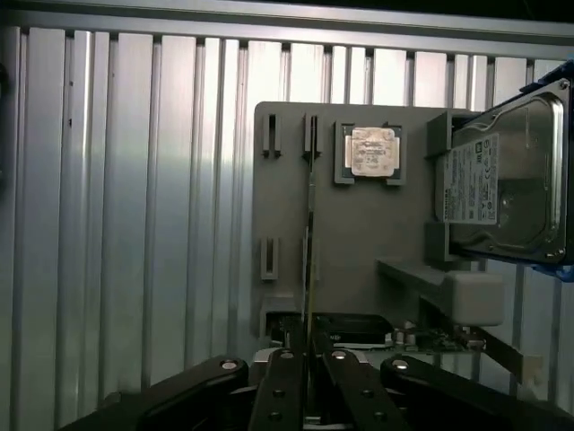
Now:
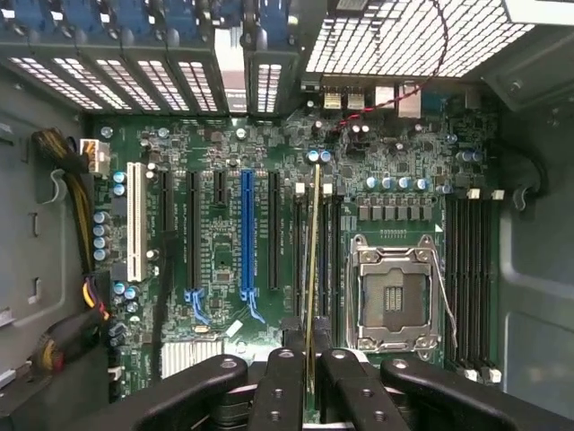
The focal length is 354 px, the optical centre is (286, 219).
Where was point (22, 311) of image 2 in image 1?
out of view
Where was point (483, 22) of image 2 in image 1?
out of view
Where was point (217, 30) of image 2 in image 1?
out of view
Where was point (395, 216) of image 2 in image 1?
out of view
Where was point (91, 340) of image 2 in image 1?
out of view
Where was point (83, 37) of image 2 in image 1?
out of view
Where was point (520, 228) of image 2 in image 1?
out of view
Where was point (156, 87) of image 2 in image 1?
out of view
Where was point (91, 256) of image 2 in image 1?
out of view
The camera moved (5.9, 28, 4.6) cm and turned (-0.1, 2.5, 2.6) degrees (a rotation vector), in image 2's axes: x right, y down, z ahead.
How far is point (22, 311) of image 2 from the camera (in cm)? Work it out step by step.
Same point in image 1: out of view, so can't triangulate
Depth by eye ≈ 19.7 cm
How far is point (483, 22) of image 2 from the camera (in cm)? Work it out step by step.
Same point in image 1: out of view, so can't triangulate
Depth by eye ≈ 17.1 cm
